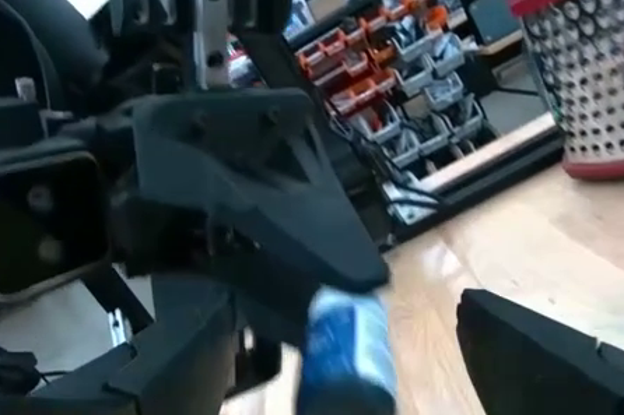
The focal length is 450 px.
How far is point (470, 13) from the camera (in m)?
1.932
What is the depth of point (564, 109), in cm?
44.9
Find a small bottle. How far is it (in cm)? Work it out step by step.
Location: (346, 403)
Endpoints: (302, 363), (395, 375)
Apparent span = sqrt((395 - 302)^2 + (375 - 363)^2) = 94 px
True span ≈ 2.1 cm
Depth = focal length * true span / apparent span = 450 * 2.1 / 94 = 10.1 cm
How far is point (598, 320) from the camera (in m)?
0.317
